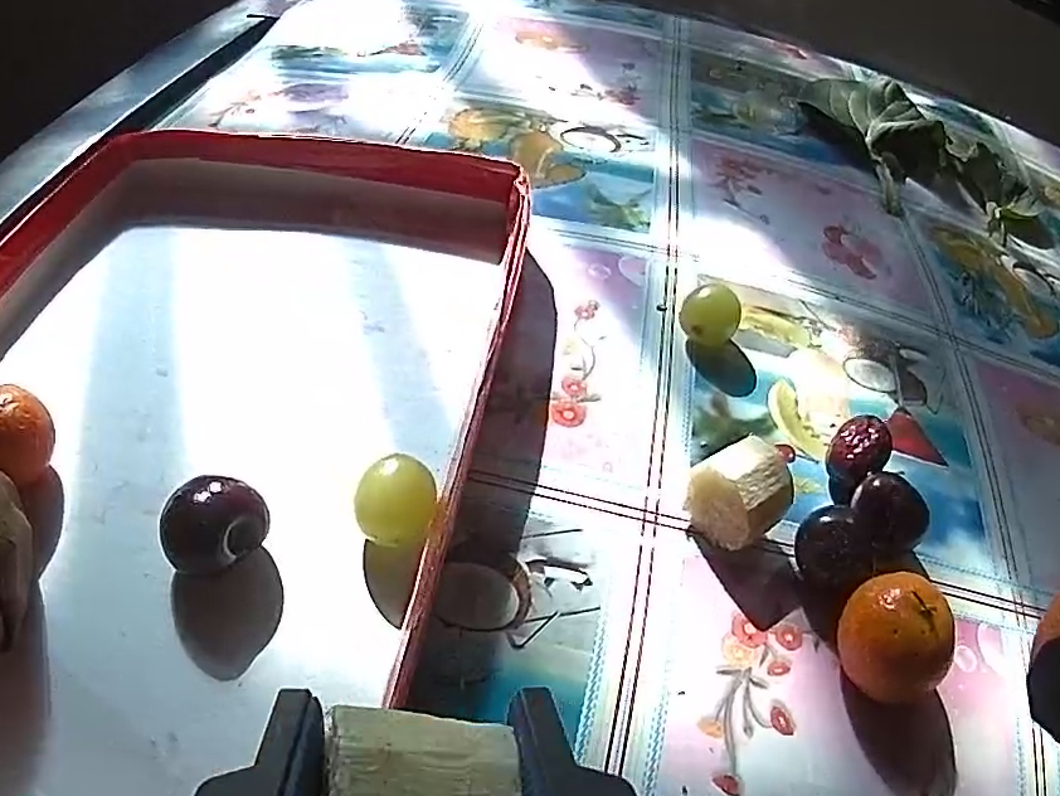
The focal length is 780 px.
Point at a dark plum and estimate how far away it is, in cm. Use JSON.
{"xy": [212, 522], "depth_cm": 19.7}
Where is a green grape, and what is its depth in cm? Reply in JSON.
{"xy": [709, 314], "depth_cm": 26.9}
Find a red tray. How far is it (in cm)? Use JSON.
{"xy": [470, 426], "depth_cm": 21.2}
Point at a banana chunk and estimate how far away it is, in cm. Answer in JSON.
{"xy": [739, 491], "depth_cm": 20.7}
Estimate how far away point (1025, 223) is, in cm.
38.8
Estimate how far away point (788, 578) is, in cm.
21.8
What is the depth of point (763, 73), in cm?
46.1
